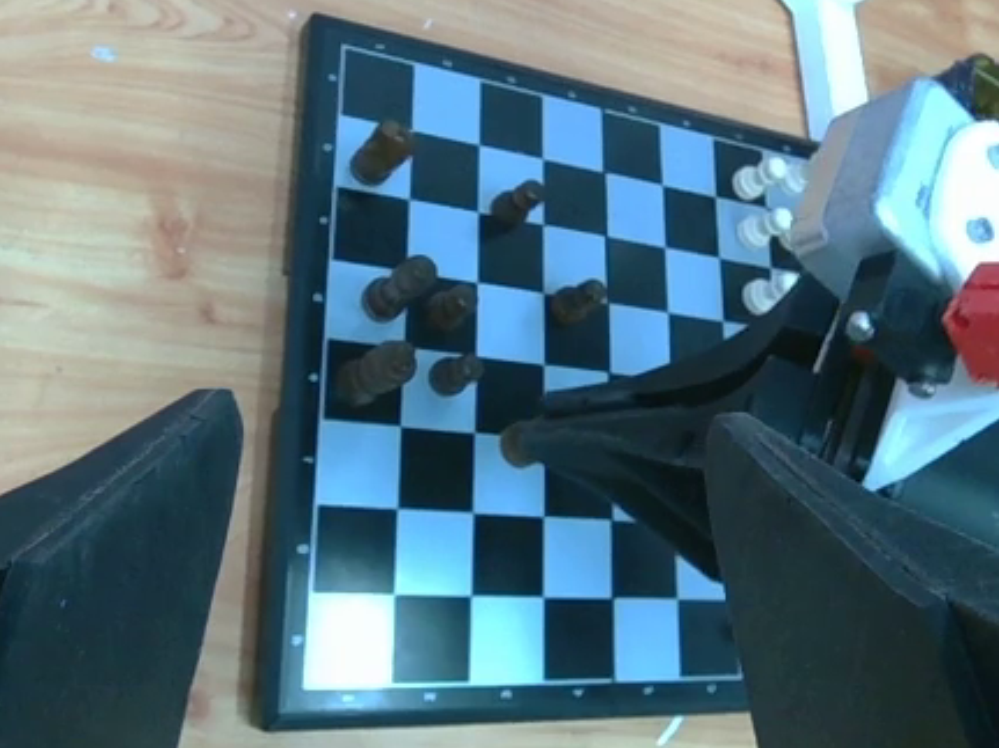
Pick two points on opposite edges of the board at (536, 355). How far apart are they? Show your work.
Real size ≈ 27.8 cm
Edge pixels: (509, 718), (558, 76)
Apparent size = sqrt((558 - 509)^2 + (718 - 76)^2) = 644 px
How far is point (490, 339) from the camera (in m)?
0.416
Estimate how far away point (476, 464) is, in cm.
39.9
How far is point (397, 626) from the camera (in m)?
0.369
